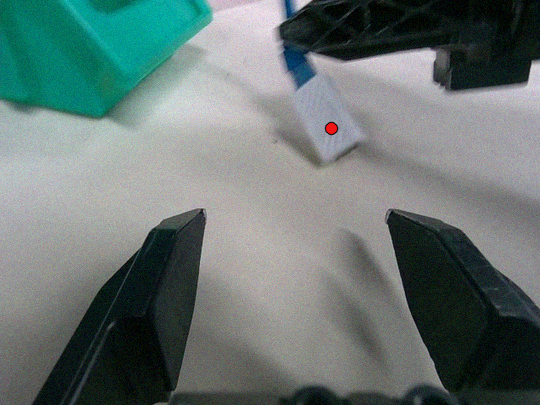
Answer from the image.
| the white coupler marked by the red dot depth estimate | 5.9 inches |
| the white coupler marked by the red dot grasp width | 0.8 inches |
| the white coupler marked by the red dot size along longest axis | 1.4 inches |
